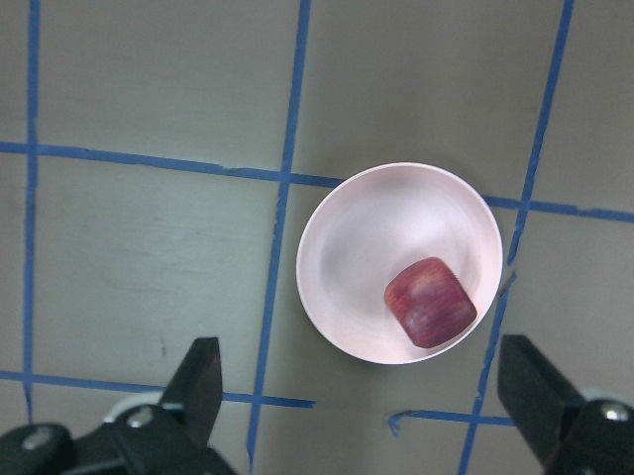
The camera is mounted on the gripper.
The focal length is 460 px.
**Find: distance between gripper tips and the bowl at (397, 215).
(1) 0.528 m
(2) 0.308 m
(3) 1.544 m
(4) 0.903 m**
2

